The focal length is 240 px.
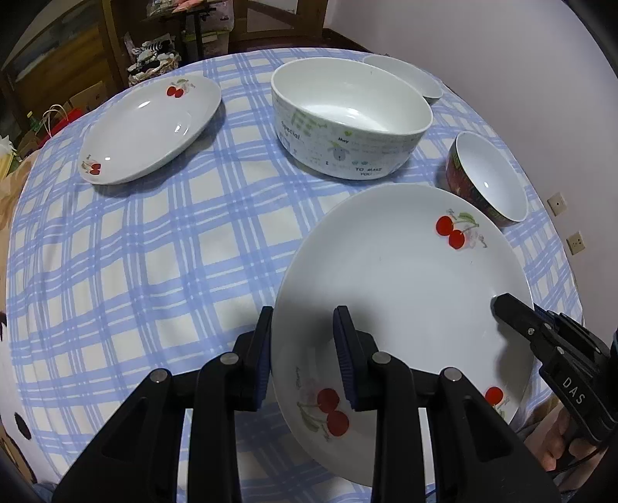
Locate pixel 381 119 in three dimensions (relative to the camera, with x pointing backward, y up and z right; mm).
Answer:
(-237, 154, 88)

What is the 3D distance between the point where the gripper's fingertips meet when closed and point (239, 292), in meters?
0.056

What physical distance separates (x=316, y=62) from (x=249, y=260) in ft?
0.710

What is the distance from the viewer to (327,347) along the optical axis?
4.78 inches

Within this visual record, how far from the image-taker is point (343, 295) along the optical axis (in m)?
0.132

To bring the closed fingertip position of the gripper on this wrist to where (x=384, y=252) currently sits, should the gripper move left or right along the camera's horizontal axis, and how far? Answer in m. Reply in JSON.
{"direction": "right", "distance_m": 0.050}

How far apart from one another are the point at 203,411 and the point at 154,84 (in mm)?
376

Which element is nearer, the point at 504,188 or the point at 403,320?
the point at 403,320

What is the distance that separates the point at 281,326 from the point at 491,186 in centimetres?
28.0

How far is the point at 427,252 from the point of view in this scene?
0.152 meters

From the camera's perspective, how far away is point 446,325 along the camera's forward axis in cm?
14.0

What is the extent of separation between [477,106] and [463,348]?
125.0 centimetres

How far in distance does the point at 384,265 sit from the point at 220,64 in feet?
1.228

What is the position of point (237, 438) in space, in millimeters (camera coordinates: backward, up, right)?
(-121, -127, -47)

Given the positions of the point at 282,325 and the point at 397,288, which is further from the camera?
the point at 397,288

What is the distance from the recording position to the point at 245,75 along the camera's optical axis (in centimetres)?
25.7

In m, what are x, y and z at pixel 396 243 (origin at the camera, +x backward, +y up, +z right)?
(-0.148, 0.005, 0.059)

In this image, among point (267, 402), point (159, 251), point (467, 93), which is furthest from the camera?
point (467, 93)

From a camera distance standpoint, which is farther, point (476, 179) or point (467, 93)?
point (467, 93)

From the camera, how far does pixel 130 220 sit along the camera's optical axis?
0.169m

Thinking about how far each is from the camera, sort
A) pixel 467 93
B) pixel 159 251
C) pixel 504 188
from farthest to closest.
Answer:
1. pixel 467 93
2. pixel 504 188
3. pixel 159 251

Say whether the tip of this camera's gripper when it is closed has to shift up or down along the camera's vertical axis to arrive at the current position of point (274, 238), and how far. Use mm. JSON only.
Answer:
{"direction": "up", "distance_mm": 45}

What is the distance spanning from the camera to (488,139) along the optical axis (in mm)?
304

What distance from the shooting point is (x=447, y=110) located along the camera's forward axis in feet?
0.954

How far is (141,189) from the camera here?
0.596ft

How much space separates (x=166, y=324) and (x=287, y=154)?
177mm

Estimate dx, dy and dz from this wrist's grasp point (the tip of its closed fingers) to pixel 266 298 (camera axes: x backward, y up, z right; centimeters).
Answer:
(-3.2, 0.3, -2.7)
